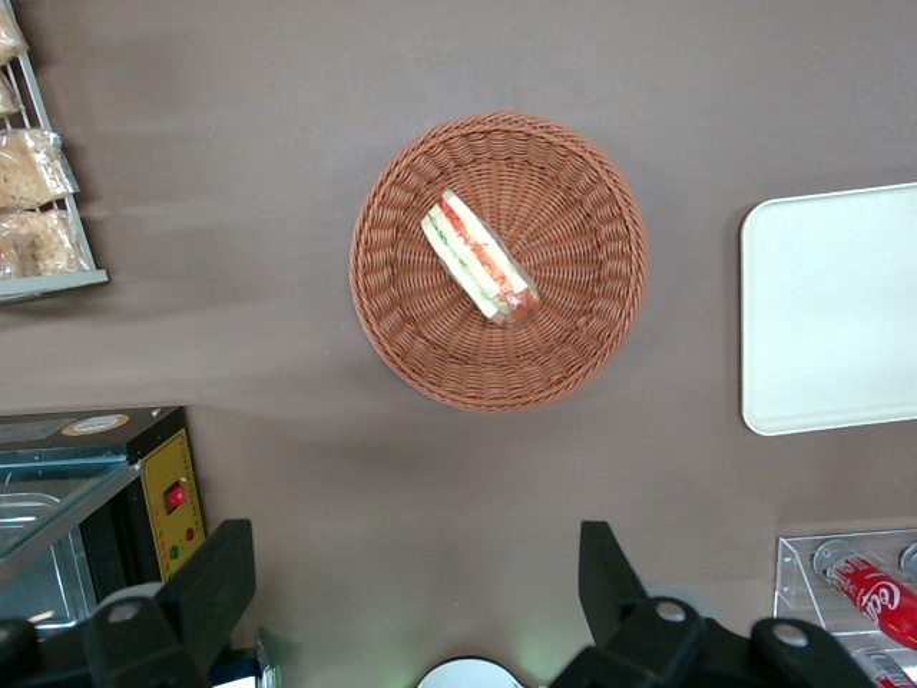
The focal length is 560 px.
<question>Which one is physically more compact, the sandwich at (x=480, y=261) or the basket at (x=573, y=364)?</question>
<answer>The sandwich</answer>
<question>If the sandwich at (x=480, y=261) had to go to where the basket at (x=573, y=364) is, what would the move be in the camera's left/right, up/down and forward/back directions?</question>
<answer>Right 100 mm, down 95 mm and forward 83 mm</answer>
